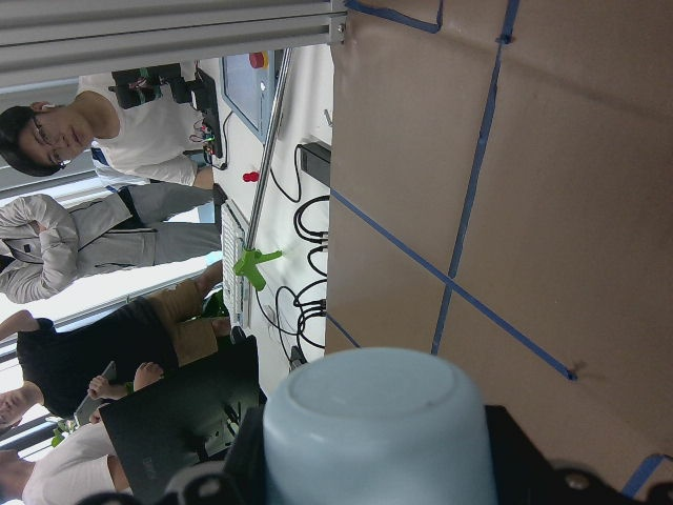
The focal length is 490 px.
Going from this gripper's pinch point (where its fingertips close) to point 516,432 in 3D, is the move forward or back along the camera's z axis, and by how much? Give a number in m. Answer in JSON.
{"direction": "back", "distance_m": 0.027}

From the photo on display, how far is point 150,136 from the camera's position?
58.09 inches

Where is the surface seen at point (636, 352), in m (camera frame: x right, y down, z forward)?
(0.235, 0.079, 0.384)

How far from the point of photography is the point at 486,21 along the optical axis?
0.402m

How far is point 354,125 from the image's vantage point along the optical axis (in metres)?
0.597

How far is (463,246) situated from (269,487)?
16.45 inches

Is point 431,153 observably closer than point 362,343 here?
Yes

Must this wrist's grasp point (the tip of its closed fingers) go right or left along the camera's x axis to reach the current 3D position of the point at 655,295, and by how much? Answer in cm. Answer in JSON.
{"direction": "right", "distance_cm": 22.0}

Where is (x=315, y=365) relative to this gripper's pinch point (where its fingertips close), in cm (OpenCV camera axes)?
(-1.8, -2.5, -1.9)

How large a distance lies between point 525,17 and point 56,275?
1665mm

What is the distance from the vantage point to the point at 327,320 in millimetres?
844

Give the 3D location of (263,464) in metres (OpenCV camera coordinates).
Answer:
(-0.020, 0.057, 0.131)

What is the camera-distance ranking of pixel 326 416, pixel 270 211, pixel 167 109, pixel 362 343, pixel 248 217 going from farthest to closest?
1. pixel 167 109
2. pixel 248 217
3. pixel 270 211
4. pixel 362 343
5. pixel 326 416

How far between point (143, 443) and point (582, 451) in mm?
836

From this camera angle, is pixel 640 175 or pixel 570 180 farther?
pixel 570 180

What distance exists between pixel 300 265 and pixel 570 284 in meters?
0.683

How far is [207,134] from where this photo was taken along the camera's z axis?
1227mm

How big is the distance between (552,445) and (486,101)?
0.345 metres

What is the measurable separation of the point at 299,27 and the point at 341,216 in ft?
0.864

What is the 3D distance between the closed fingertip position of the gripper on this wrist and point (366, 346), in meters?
0.604

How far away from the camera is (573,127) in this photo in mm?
369

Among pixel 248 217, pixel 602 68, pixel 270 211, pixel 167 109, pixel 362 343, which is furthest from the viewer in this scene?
pixel 167 109

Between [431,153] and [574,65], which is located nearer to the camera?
[574,65]

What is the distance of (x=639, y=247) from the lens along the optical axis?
35.6 centimetres

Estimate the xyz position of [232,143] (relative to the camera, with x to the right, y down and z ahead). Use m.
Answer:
(-0.249, -0.256, 1.151)

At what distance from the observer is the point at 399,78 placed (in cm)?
50.8

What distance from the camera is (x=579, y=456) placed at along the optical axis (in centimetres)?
46.8
